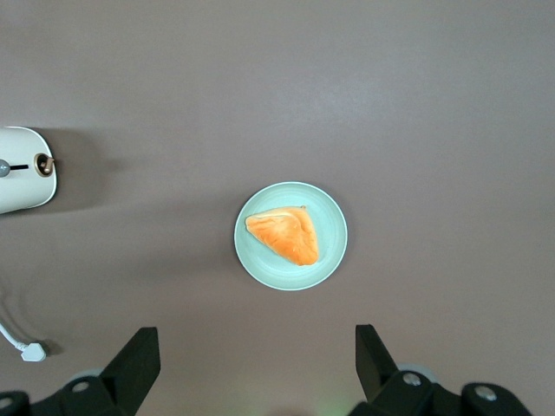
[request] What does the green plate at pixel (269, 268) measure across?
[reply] Approximately 20.0 cm
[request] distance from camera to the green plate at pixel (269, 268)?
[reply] Approximately 61.2 cm
